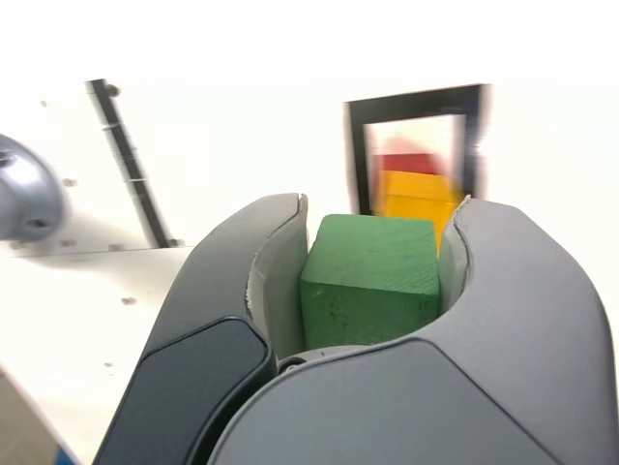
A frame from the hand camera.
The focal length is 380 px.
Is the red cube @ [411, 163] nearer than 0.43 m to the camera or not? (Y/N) Y.
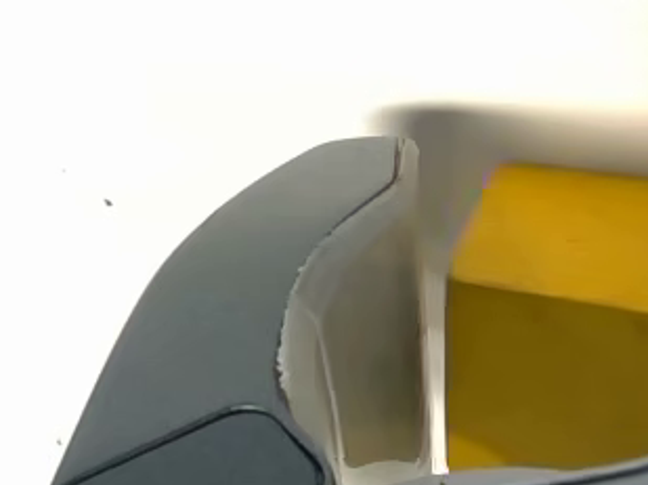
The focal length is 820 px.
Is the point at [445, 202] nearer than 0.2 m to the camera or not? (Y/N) Y.
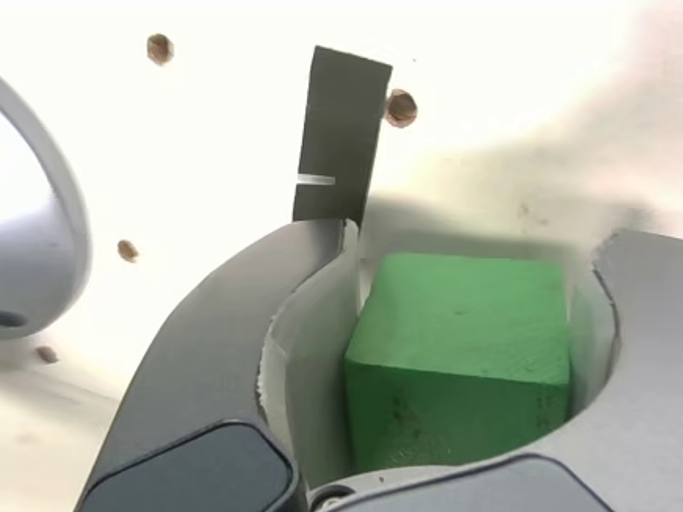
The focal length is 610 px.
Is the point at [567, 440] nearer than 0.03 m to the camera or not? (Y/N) N.
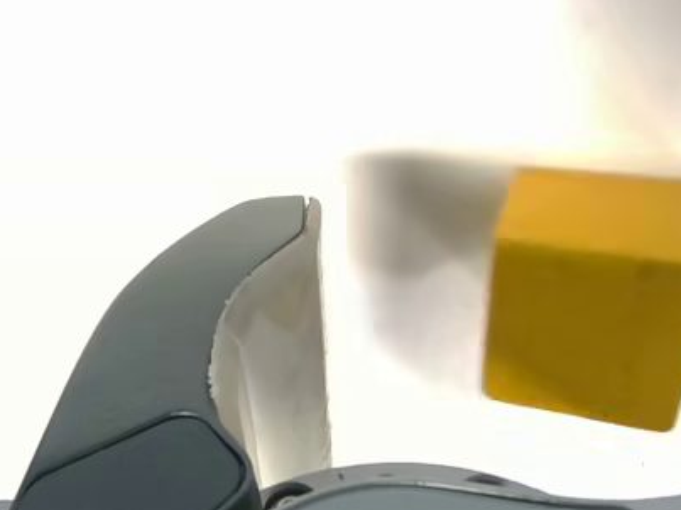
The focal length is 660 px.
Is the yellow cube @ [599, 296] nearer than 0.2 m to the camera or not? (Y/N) Y.
